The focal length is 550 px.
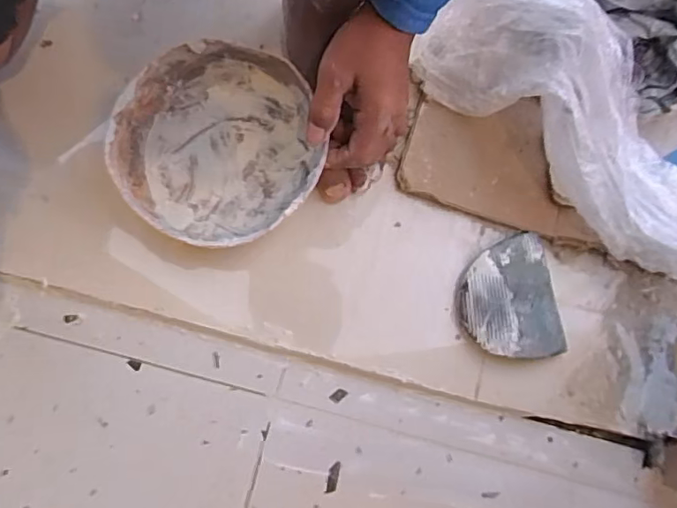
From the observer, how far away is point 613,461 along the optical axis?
0.499 m

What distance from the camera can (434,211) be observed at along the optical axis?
1.687ft

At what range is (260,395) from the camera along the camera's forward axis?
1.577ft

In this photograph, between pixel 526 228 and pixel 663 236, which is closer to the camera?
pixel 663 236

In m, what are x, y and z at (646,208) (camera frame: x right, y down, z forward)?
(0.257, -0.038, 0.481)

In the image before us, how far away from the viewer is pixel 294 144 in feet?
1.595

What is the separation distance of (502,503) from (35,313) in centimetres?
43.5

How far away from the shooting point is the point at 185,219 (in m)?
0.486

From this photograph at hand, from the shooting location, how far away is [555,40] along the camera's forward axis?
0.459 metres

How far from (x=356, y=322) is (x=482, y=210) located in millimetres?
156

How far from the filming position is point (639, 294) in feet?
1.715

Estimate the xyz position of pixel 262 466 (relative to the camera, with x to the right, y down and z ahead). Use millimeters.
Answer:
(-66, 181, 467)

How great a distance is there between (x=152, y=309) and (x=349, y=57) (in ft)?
0.874

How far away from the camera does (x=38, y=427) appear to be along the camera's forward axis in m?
0.452

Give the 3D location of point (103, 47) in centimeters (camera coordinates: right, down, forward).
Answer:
(-23.4, -20.5, 52.7)

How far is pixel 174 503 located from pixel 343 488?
14.3 cm

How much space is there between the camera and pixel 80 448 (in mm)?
455

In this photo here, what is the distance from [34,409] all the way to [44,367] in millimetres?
36

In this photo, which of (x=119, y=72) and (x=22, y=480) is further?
(x=119, y=72)

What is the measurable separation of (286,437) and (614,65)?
41.0 centimetres

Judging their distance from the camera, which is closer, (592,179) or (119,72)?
(592,179)
